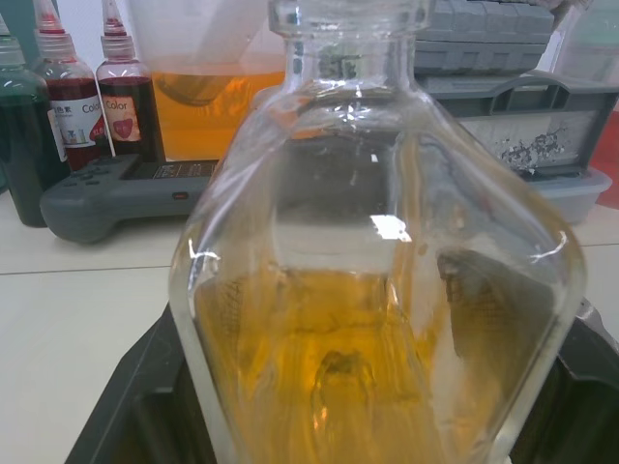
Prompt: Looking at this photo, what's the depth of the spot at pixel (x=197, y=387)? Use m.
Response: Roughly 0.062 m from the viewpoint.

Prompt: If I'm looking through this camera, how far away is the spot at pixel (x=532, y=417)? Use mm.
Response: Approximately 66 mm.

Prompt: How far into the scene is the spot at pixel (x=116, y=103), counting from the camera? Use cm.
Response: 28.9 cm from the camera.

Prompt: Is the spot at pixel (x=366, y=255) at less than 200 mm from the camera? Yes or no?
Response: Yes

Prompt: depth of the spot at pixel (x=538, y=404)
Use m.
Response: I'd say 0.066 m.

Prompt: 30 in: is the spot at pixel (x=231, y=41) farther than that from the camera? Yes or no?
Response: No

